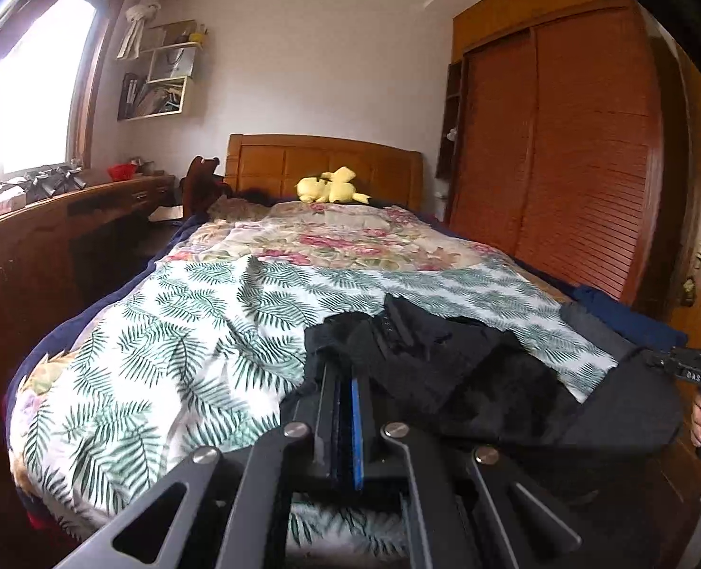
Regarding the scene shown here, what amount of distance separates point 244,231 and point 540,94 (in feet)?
5.279

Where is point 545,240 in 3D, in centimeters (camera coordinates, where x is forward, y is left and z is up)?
(109.9, -88.5, 21.0)

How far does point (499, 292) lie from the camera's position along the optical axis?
84.0cm

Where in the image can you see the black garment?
[425,356]

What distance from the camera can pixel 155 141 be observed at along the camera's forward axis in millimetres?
1665

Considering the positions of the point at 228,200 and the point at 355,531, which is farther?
the point at 228,200

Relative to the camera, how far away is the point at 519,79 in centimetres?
109.9

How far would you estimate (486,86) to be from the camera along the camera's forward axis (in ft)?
4.611

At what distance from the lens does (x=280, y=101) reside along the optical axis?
1.802 metres

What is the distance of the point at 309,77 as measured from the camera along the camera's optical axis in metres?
1.767

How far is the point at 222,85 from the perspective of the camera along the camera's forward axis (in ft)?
5.370

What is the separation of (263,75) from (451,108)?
147.6cm

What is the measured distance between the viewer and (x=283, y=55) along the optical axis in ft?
5.404

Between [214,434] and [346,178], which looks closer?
[214,434]

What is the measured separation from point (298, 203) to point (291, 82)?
1011 mm

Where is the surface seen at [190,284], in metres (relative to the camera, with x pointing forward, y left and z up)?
(0.662, 0.406, 0.003)

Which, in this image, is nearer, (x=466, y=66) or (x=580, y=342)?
(x=580, y=342)

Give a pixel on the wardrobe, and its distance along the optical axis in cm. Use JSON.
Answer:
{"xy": [577, 162], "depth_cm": 86.6}

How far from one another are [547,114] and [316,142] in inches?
60.59

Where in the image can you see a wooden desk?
(41, 228)

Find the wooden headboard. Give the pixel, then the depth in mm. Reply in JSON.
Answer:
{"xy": [321, 164], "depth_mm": 1965}
